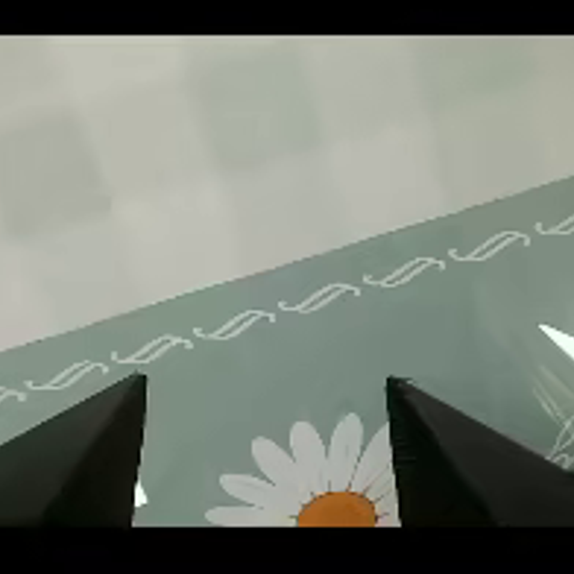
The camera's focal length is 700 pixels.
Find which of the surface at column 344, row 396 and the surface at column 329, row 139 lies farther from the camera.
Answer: surface at column 344, row 396
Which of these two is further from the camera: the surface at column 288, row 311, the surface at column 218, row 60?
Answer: surface at column 288, row 311
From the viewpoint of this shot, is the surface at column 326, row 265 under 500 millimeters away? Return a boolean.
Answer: true
